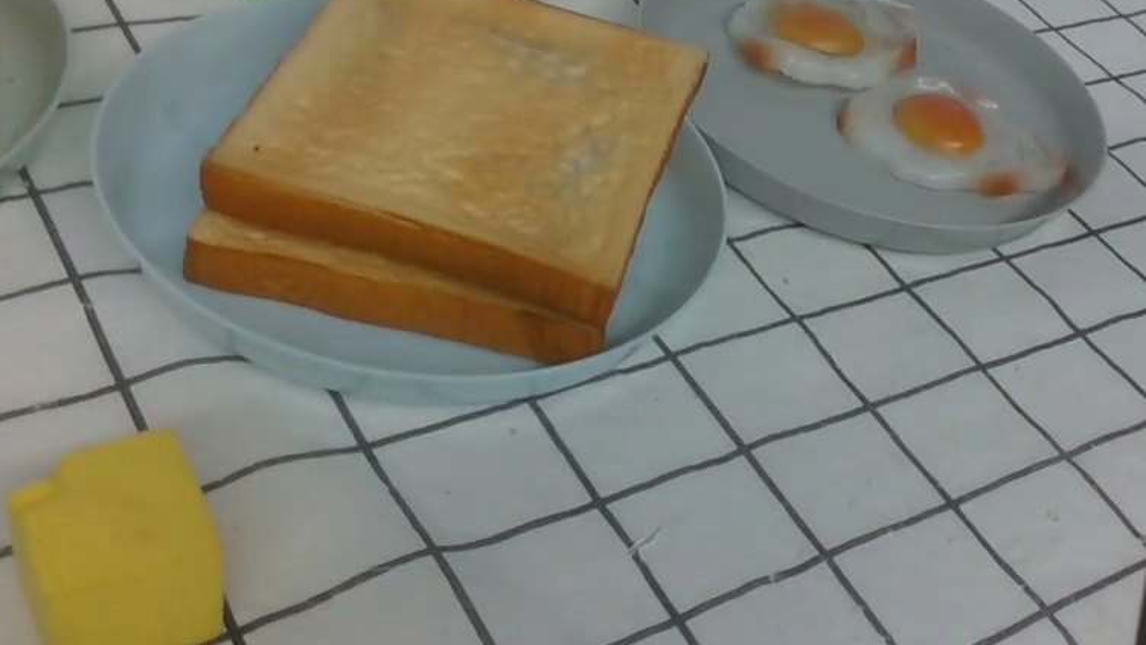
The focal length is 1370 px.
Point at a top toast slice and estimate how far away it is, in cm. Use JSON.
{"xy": [447, 142], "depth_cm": 39.6}
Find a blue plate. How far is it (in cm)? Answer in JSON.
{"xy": [189, 84], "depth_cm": 43.5}
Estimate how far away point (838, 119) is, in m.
0.538
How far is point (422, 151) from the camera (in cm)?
39.0
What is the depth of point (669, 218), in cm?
45.4
